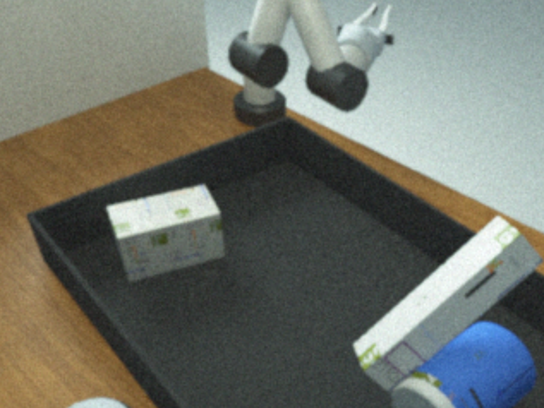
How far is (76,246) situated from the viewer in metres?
0.782

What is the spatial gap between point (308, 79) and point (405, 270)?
0.385m

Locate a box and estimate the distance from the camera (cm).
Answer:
(447, 304), 50.1 cm

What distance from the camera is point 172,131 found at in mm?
1033

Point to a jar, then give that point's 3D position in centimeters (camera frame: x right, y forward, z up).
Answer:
(464, 390), at (17.0, 49.0, -16.4)

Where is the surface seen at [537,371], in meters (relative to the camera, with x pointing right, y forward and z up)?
(0.291, 0.602, -0.182)

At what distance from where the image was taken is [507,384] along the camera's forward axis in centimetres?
50.7

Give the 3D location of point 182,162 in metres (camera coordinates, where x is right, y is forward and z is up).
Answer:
(-0.120, 0.826, 0.055)

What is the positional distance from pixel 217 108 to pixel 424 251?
504 mm

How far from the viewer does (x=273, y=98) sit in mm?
1044

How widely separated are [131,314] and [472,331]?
0.385 meters

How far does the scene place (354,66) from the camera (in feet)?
3.127

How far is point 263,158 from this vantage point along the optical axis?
0.917 meters

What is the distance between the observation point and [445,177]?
90.10 inches

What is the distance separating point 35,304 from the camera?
2.322 ft
